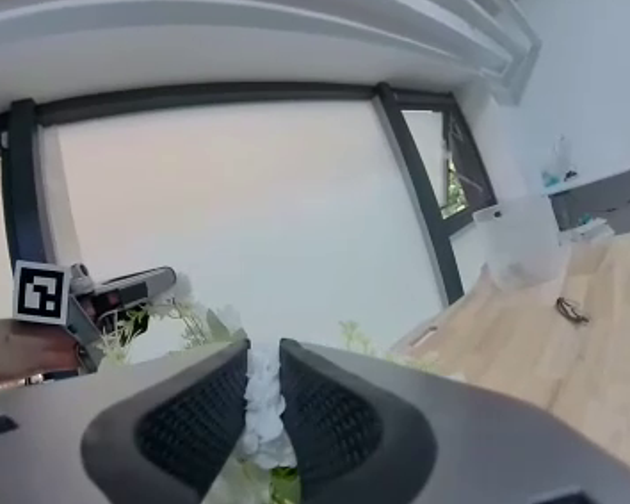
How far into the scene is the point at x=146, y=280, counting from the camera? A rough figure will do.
The depth is 291 mm.

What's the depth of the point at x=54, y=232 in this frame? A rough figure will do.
About 571 mm.

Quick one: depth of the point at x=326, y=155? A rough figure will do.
1152 mm or so.

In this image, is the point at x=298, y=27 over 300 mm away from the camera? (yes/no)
Yes.

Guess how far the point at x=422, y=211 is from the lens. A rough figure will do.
I'd say 1400 mm.

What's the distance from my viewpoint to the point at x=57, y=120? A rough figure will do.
545 mm or so.

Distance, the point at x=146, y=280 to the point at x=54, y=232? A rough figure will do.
Just about 628 mm.

